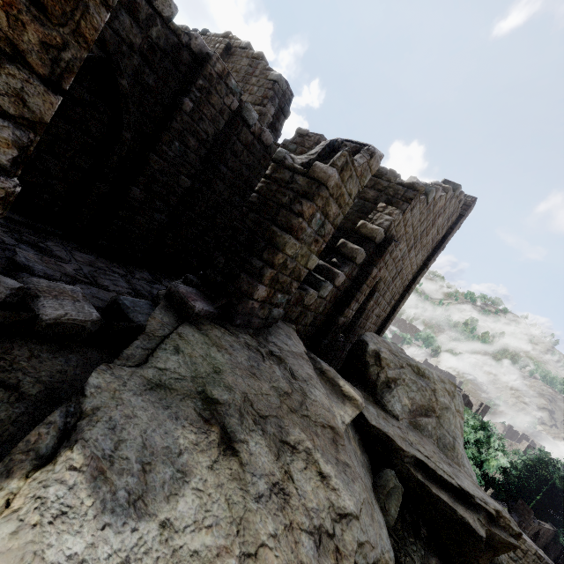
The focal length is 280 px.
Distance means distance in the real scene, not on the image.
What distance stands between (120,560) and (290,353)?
396 cm

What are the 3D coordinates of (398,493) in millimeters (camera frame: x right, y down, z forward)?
(2690, 4862, 6496)

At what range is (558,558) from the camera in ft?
112

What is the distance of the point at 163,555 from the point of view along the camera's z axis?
5.43ft

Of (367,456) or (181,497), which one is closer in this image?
(181,497)

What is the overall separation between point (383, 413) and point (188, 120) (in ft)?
32.7

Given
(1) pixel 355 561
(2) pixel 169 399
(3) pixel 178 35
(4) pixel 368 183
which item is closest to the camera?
(2) pixel 169 399

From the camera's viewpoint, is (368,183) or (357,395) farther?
(368,183)

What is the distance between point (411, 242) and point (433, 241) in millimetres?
4181

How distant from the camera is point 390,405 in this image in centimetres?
880

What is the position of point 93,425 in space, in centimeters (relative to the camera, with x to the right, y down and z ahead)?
(-137, 104, 205)

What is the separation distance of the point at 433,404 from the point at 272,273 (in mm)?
9206

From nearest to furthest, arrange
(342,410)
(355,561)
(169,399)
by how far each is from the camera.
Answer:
(169,399) < (355,561) < (342,410)

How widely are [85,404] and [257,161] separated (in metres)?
9.83

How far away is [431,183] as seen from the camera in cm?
1185

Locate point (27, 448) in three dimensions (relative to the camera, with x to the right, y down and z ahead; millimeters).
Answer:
(-1593, 1046, 1767)

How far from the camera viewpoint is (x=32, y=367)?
2.63m

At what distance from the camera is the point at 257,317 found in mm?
5410

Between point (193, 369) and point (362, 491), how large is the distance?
2.37 metres

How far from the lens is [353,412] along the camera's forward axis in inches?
228

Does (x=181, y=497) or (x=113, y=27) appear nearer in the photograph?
(x=181, y=497)

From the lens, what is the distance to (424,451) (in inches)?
312

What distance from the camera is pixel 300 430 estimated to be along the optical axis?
3422 mm
